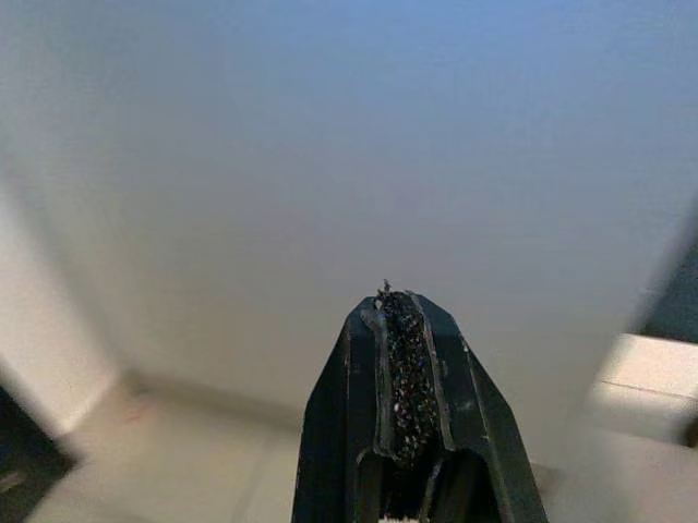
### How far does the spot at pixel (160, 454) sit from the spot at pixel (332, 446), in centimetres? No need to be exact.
98

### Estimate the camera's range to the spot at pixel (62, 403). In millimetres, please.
834

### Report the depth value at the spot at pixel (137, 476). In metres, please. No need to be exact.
0.86

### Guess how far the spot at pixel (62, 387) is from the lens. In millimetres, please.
829

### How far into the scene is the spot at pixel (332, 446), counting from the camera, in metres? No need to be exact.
0.07

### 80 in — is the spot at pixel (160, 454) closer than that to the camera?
Yes

